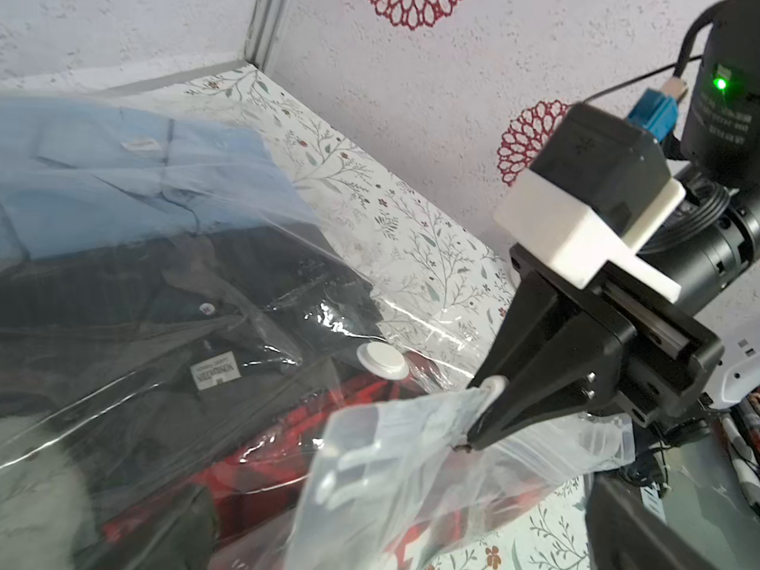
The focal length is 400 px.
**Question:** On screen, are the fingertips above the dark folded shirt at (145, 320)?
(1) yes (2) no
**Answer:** 2

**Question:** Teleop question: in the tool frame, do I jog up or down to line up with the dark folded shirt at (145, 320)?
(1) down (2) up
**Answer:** 1

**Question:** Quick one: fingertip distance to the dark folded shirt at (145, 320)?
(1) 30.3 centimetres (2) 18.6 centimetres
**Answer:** 1

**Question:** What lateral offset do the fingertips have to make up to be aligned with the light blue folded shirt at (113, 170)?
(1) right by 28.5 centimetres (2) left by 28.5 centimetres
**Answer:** 2

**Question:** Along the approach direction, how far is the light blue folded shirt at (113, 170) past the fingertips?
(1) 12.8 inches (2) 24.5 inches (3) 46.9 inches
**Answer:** 1

